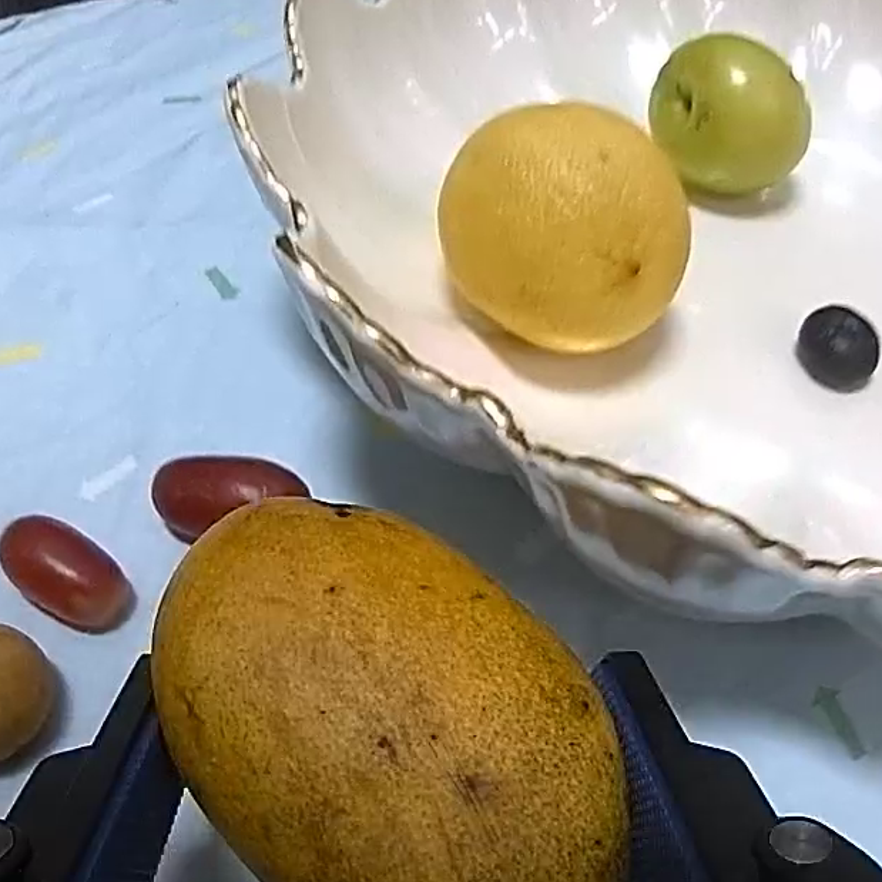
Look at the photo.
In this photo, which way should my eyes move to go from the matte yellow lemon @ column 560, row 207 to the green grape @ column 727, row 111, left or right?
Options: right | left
right

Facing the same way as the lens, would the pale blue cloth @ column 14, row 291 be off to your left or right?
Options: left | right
left

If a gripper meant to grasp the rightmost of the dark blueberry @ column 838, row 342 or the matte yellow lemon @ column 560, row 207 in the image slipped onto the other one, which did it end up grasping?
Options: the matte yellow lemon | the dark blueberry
the matte yellow lemon

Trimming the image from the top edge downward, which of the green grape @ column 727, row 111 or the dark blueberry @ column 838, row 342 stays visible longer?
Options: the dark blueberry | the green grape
the dark blueberry

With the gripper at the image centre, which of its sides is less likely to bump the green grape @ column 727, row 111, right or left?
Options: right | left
left

